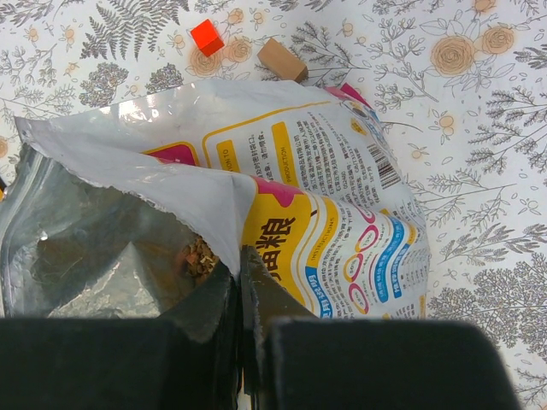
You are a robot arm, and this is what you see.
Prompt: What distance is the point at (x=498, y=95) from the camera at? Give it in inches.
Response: 15 in

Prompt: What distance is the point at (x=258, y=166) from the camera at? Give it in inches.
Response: 8 in

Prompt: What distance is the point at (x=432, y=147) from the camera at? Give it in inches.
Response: 15 in

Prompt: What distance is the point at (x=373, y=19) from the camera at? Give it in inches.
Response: 16 in

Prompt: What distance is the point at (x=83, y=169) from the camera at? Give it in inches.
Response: 5 in

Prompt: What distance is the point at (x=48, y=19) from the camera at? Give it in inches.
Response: 18 in

